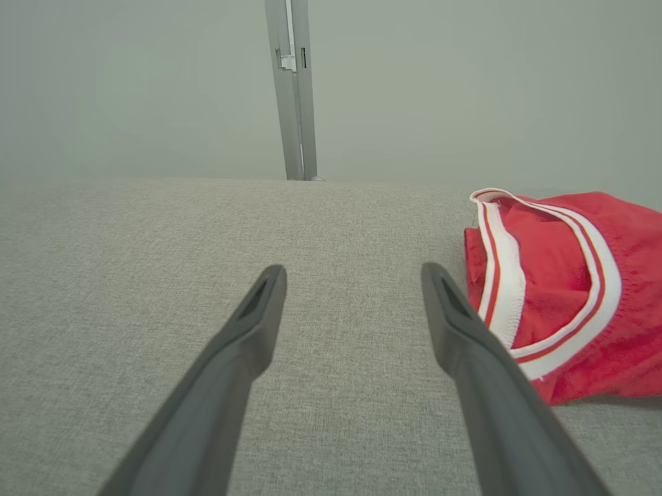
(1) Let me check the distance from the red jersey at (652, 311) to the spot at pixel (409, 417).
Solution: Measured point to point, the red jersey at (652, 311) and the spot at pixel (409, 417) are 6.1 in apart.
(2) Give the depth of the spot at pixel (145, 290) relative to the camera.
Solution: From the lens, the spot at pixel (145, 290) is about 10.7 in away.
(3) Is it the red jersey at (652, 311) or the spot at pixel (61, 167) that's closer to the camera?
Solution: Comparing the red jersey at (652, 311) and the spot at pixel (61, 167), the smaller distance from the camera belongs to the red jersey at (652, 311).
